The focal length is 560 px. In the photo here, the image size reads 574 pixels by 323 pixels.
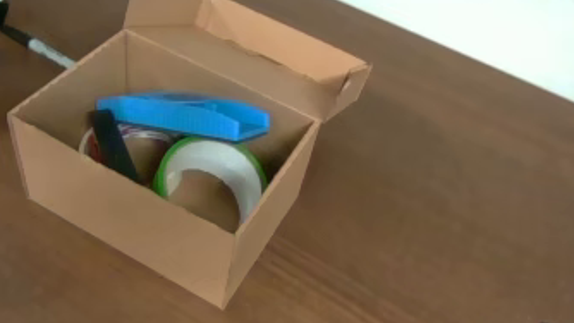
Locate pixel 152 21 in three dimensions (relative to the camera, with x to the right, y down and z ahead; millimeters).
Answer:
(-126, -131, 513)

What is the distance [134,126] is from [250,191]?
0.395ft

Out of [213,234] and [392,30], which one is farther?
[392,30]

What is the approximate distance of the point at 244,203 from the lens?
465mm

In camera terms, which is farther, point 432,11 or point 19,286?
point 432,11

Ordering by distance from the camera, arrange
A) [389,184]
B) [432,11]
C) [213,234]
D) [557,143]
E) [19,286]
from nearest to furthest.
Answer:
1. [213,234]
2. [19,286]
3. [389,184]
4. [557,143]
5. [432,11]

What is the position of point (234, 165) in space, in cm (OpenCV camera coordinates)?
(-4.3, 0.3, 45.9)

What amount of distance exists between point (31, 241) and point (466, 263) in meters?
0.370

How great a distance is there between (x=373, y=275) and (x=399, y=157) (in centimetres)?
14.8

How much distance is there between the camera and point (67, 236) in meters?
0.450

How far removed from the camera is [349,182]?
542 mm

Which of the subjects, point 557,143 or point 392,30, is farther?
point 392,30

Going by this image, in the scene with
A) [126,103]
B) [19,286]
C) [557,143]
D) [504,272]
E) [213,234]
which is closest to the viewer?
[213,234]

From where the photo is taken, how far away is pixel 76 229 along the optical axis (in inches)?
17.93

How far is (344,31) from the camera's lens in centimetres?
71.0

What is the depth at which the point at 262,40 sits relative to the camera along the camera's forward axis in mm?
577

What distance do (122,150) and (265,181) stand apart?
0.385ft

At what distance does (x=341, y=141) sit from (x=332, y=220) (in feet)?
0.337

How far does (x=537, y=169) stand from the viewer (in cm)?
60.2

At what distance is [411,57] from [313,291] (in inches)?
14.23

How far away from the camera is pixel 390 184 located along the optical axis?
0.550 m

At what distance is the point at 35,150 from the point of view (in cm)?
40.3

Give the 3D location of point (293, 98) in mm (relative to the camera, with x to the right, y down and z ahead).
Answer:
(5, -54, 475)
